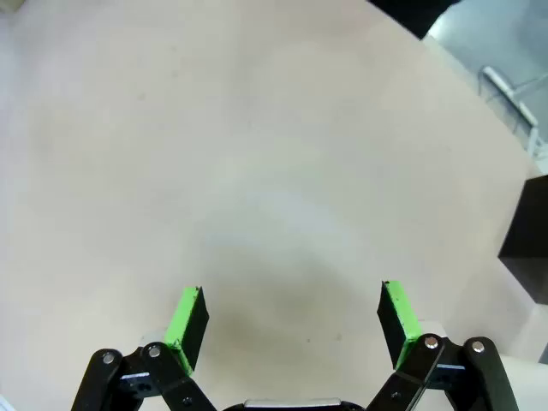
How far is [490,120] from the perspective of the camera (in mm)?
292

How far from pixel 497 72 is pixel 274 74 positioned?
1890mm

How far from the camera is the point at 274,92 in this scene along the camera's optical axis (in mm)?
262

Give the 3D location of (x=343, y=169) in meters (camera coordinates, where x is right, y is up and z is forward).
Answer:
(0.060, 0.036, 0.262)

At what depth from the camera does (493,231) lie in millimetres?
277

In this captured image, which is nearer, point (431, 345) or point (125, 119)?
point (431, 345)

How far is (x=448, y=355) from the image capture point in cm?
8.8

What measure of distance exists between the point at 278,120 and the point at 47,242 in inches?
9.21

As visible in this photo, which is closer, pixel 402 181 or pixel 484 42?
pixel 402 181

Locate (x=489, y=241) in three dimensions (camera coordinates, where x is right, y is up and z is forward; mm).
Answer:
(228, -32, 275)

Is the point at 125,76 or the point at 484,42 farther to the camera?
the point at 484,42

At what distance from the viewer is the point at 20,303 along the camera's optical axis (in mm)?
215

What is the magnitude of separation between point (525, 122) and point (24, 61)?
2.148 metres

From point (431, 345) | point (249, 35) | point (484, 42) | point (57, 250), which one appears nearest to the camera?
point (431, 345)

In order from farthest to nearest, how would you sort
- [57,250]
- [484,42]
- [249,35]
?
[484,42] → [249,35] → [57,250]

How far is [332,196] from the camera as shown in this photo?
0.259 metres

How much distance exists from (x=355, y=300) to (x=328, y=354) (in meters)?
0.052

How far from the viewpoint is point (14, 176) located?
0.226 m

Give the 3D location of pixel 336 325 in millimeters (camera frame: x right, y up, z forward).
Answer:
(53, -97, 249)

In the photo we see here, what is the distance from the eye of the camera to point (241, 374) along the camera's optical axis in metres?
0.235

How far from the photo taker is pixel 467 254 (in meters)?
0.270

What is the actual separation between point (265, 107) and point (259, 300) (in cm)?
16.2

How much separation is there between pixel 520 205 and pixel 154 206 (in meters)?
0.383
